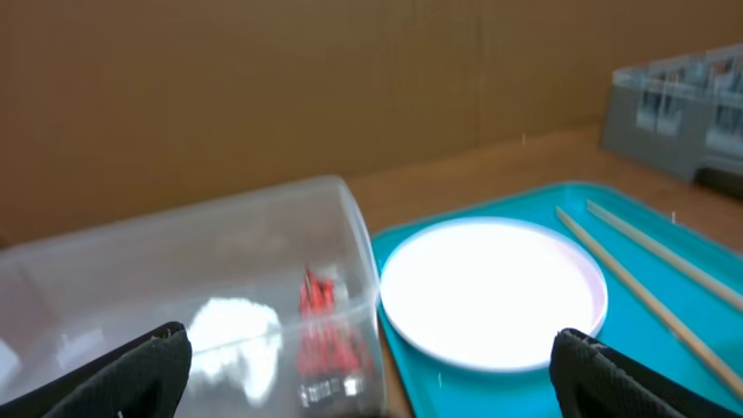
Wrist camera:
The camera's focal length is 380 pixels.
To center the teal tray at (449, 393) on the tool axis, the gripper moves 5.5 cm to the right and 15.9 cm down.
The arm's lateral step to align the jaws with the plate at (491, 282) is 11.1 cm to the right.
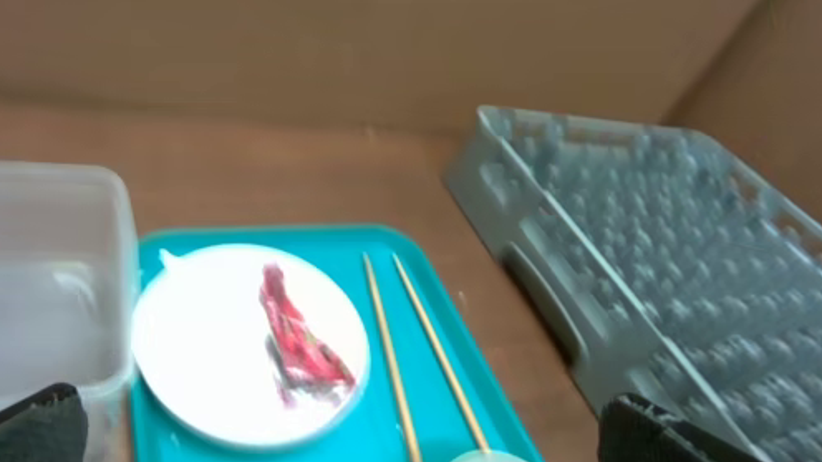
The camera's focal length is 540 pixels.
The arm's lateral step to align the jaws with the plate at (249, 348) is 7.7 cm to the left.
